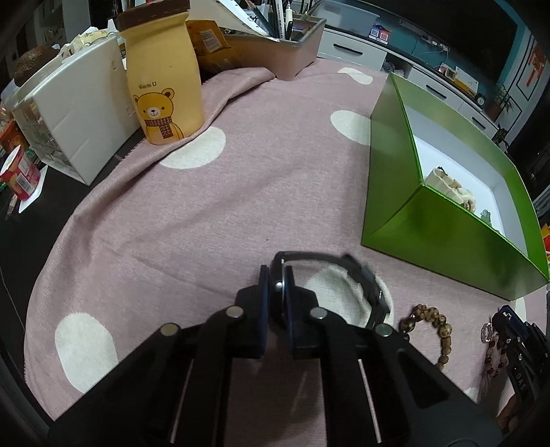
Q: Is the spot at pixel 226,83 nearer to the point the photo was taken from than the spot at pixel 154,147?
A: No
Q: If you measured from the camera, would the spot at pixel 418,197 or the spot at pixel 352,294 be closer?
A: The spot at pixel 418,197
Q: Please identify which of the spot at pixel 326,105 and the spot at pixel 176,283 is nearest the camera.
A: The spot at pixel 176,283
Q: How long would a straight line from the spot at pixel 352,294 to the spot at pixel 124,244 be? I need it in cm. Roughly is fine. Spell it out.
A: Sixteen centimetres
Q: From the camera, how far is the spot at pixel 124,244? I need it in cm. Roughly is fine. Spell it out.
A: Thirteen centimetres
